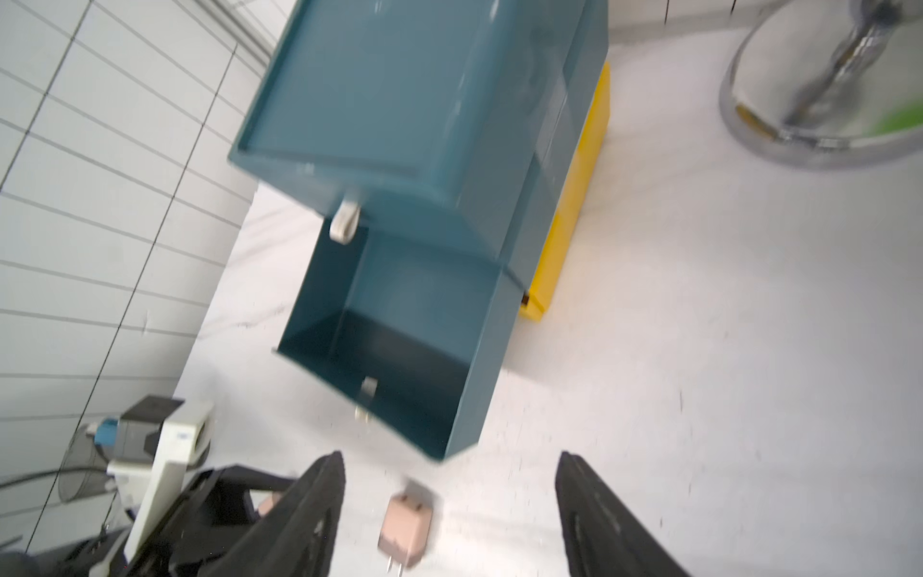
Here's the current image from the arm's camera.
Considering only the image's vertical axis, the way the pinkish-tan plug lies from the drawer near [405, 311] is down.
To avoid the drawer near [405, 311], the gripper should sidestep right.
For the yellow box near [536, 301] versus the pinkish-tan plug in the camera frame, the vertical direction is up.
